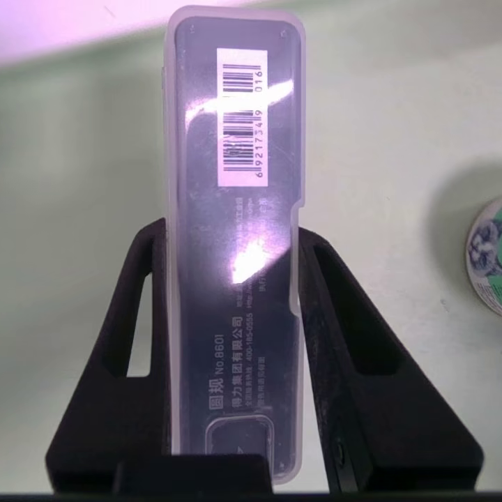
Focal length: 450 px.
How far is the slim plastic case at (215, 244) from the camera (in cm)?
12.7
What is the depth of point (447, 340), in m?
0.205
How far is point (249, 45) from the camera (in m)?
0.119
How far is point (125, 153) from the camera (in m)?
0.205
